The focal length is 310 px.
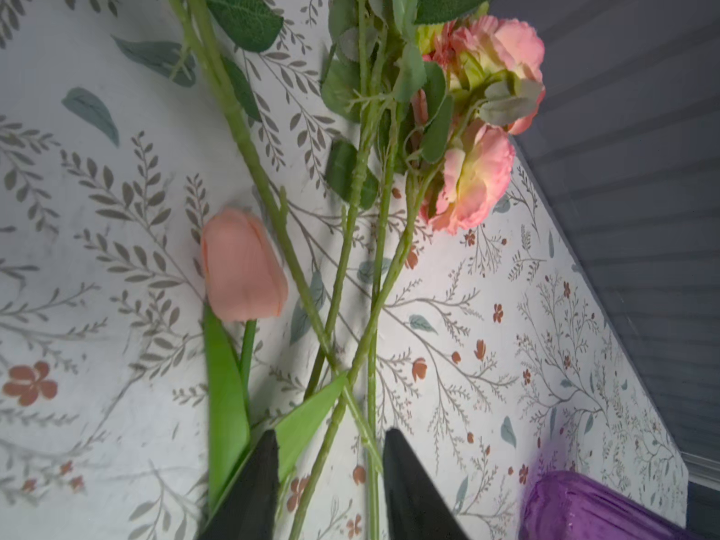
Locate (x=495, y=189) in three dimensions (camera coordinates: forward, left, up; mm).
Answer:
(200, -82, 46)

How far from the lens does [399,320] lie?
213 millimetres

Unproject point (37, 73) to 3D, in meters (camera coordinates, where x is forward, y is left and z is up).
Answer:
(0.104, 0.121, 0.069)

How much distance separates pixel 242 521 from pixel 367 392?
126 millimetres

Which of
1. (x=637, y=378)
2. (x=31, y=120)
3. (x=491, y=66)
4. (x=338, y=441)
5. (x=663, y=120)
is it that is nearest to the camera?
(x=31, y=120)

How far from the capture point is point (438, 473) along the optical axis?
22.7 cm

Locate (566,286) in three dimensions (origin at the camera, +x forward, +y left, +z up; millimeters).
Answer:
(378, -232, -18)

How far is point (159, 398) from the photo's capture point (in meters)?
0.123

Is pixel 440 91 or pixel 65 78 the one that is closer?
pixel 65 78

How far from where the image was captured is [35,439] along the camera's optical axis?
98 mm

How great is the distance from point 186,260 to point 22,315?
0.186 ft

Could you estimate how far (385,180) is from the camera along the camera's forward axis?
195 millimetres

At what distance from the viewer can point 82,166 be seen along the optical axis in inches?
4.38

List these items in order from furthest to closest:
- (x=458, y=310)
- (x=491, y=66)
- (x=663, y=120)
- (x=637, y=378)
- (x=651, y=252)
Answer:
(x=637, y=378) > (x=651, y=252) > (x=663, y=120) > (x=458, y=310) > (x=491, y=66)

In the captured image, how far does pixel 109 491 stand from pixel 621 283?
0.570 meters

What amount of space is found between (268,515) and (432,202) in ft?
0.586

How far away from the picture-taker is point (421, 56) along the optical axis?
19.8 cm

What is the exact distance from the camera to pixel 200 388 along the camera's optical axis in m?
0.133

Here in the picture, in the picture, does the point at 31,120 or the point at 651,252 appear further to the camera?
the point at 651,252

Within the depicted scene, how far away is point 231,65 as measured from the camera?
15.0cm

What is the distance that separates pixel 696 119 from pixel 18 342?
0.467 metres

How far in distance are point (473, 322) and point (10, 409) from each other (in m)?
0.272

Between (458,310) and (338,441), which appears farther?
(458,310)
